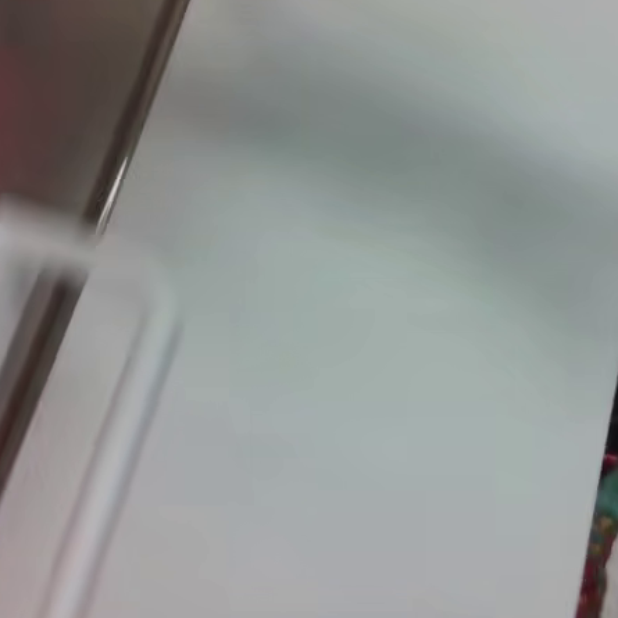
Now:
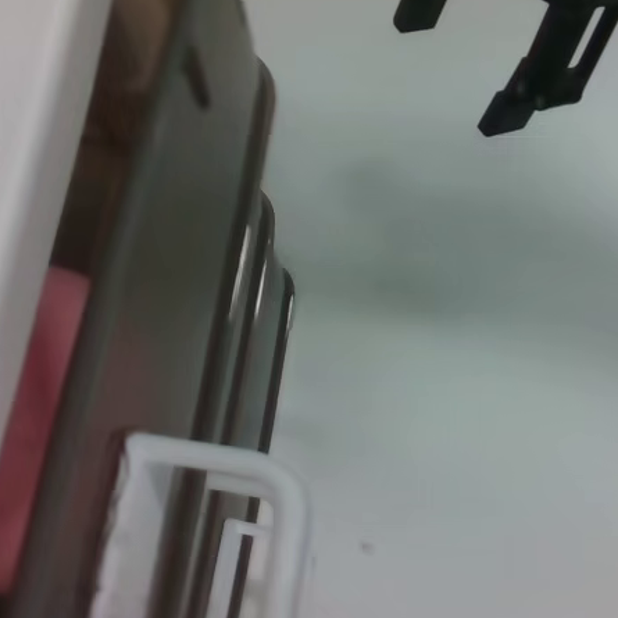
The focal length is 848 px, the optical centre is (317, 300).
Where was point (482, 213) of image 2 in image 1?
[284, 130]
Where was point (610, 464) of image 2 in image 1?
[371, 385]
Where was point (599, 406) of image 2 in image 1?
[368, 329]
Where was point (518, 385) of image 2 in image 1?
[295, 301]
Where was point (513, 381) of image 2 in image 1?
[290, 296]
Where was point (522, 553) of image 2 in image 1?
[274, 462]
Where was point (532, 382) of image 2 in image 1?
[308, 300]
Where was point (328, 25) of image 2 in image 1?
out of view
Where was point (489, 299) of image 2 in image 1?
[279, 215]
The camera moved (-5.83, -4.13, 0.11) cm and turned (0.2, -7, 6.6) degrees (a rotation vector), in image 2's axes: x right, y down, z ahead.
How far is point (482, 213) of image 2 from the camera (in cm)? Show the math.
Match in image 1: (284, 130)
Lens distortion: small
Without the rotation = (284, 130) rotated by (-0.2, 7, -6.6) degrees = (368, 132)
Disparity in x = 368 - 482 = -114 px
Pixels from centre = 368 - 317 = 51 px
Depth = (focal length * move right - pixels from centre * move ahead) / disparity = (848 * (-5.83) - 51 * 0.11) / (-114) = (-4943.84 - 5.61) / (-114) = -4949.45 / (-114) = 43.4 cm
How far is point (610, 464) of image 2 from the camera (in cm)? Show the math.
Match in image 1: (371, 385)
Lens distortion: small
Without the rotation = (371, 385) rotated by (-0.2, 7, -6.6) degrees = (486, 376)
Disparity in x = 486 - 610 = -124 px
Pixels from centre = 486 - 317 = 169 px
Depth = (focal length * move right - pixels from centre * move ahead) / disparity = (848 * (-5.83) - 169 * 0.11) / (-124) = (-4943.84 - 18.59) / (-124) = -4962.43 / (-124) = 40.0 cm
